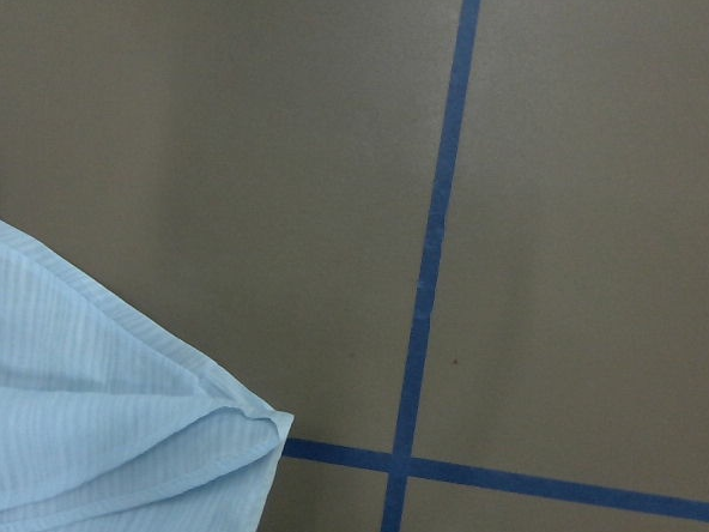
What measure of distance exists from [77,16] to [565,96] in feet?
0.910

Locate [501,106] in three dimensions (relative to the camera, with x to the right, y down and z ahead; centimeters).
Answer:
(8.1, -8.8, 30.6)

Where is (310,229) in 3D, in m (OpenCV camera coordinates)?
(-0.024, -0.020, 0.300)

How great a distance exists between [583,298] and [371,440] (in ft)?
0.444

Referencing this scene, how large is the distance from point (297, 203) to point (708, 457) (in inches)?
10.02

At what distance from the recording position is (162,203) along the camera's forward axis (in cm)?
30.0

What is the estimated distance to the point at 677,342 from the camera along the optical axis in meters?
0.297

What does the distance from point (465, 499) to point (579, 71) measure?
239 mm

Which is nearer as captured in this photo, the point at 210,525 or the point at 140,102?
the point at 210,525

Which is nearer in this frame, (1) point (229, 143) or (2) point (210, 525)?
(2) point (210, 525)

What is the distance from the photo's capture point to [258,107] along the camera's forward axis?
305mm

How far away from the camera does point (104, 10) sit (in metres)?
0.308

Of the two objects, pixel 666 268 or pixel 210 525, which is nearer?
pixel 210 525

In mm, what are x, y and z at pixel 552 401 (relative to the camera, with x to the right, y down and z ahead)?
(104, 71, 294)

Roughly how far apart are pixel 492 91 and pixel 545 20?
0.051 meters

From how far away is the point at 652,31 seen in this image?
1.020ft

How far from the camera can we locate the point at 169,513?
11.21 inches

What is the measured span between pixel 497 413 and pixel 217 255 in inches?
6.72

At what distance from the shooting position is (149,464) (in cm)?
28.7

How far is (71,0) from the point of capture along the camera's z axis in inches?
12.15

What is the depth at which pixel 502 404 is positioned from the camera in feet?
0.962
